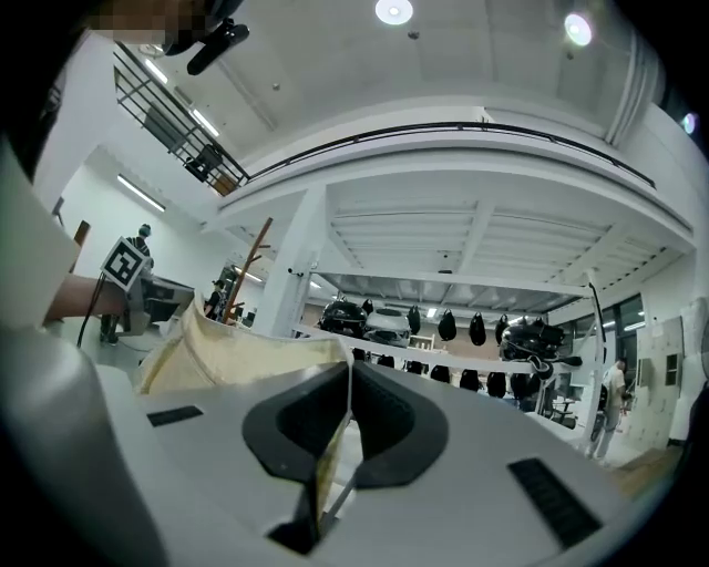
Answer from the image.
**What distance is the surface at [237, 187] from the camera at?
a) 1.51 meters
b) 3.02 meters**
b

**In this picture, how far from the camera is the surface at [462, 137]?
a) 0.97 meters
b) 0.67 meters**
a

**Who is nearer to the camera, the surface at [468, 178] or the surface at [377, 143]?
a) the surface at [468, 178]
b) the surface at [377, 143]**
a

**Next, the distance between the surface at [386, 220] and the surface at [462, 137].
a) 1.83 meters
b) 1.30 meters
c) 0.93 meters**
b

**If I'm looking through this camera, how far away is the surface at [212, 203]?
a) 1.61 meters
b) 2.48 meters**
b

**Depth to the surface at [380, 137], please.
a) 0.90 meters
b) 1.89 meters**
b

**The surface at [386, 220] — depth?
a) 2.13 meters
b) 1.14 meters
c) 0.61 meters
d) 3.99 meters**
a

